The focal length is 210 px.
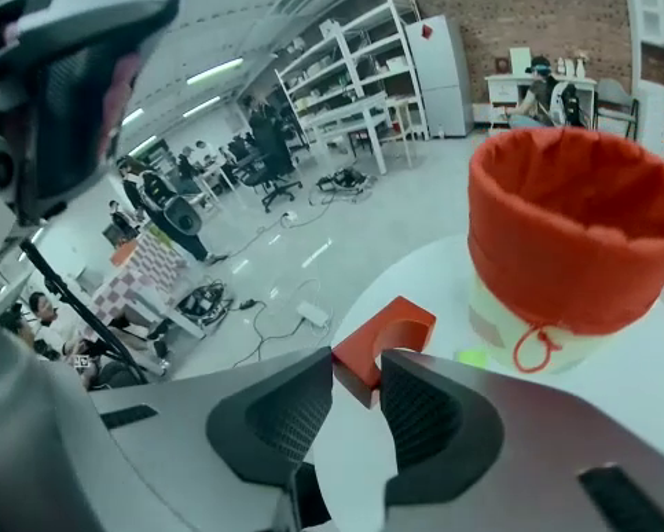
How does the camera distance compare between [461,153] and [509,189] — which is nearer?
[509,189]

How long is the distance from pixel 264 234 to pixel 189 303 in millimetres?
976

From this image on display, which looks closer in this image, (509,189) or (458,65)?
(509,189)

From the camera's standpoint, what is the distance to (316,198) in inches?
87.19

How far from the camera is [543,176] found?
5.34 inches

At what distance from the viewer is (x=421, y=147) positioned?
7.141ft

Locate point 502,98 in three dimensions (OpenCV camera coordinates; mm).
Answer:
(1735, -1739, 1315)

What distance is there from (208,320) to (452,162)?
250.3 centimetres

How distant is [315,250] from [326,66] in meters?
3.15

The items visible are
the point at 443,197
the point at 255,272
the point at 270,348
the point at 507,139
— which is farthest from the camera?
the point at 255,272

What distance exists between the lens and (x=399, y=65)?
1761 mm

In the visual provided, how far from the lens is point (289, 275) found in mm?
1490

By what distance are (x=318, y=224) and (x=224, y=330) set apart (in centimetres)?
111.3

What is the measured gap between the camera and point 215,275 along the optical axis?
1973 millimetres

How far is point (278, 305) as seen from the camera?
132.6 centimetres

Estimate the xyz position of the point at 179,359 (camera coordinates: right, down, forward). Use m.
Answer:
(-1.149, 0.708, 1.349)

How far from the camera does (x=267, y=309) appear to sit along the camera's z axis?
4.392 feet

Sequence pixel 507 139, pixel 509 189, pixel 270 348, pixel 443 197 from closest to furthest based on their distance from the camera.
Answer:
pixel 507 139 < pixel 509 189 < pixel 270 348 < pixel 443 197

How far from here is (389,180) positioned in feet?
6.10

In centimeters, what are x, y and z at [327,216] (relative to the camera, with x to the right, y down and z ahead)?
(-4.3, -44.7, 185.0)

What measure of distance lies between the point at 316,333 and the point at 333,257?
0.55m

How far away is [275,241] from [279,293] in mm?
693
